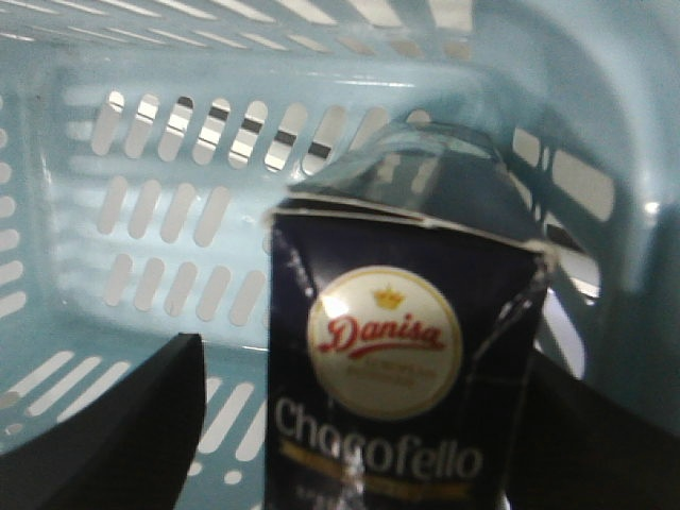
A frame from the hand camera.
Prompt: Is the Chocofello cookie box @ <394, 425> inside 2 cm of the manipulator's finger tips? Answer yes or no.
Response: No.

